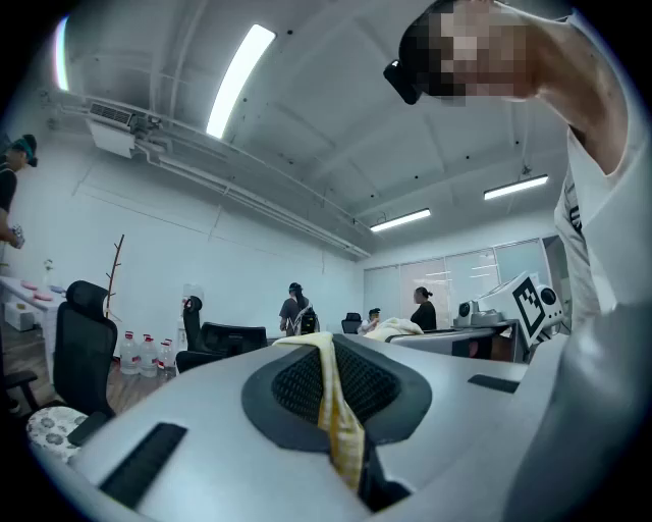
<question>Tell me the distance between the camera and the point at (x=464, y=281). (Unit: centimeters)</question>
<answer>247</answer>
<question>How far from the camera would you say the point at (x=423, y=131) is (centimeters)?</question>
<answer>169</answer>
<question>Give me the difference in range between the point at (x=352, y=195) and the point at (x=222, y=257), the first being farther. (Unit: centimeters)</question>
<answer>119</answer>
